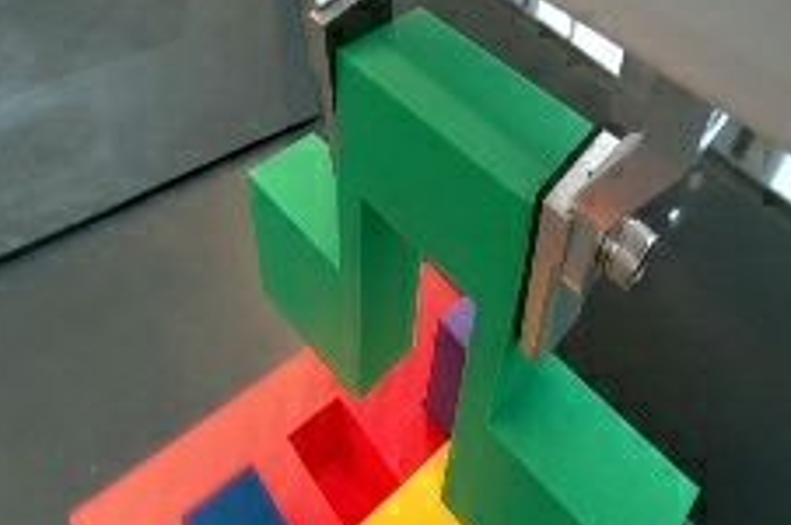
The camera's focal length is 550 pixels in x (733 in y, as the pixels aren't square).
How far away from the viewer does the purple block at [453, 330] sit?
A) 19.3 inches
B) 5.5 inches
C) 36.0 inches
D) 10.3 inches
D)
